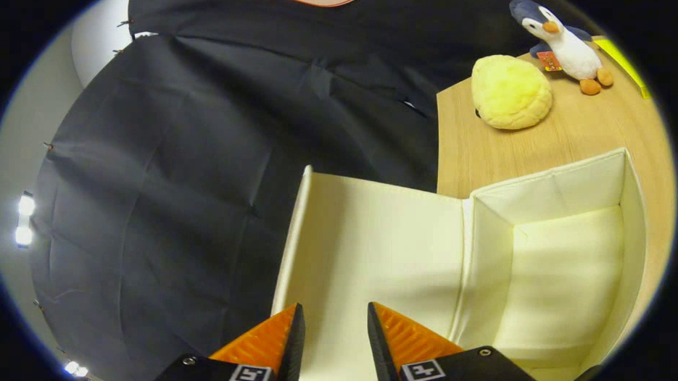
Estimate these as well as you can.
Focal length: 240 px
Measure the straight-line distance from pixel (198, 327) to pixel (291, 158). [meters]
approx 0.670 meters
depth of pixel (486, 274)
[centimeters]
About 21.6 centimeters.
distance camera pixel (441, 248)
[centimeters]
22.0 centimeters.
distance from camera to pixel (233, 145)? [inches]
The camera is 25.1 inches from pixel (233, 145).
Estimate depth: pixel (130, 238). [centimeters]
That's 46.8 centimeters.
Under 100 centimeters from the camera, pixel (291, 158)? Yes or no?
yes
